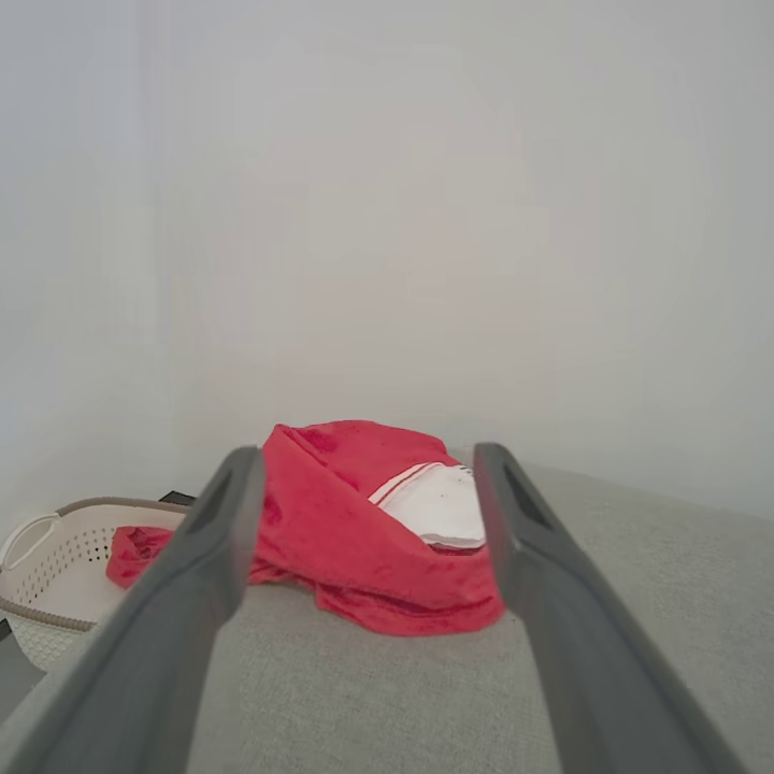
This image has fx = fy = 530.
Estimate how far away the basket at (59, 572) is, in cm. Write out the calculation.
Real size ≈ 25.3 cm
Edges: (8, 621), (138, 500)
Size in the image = sqrt((138 - 8)^2 + (621 - 500)^2) = 178 px
Distance from the camera = focal length * real size / size in the image = 530 * 25.3 / 178 = 75.3 cm
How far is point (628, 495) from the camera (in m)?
0.496
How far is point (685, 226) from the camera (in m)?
0.588
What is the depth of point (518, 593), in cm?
8.0
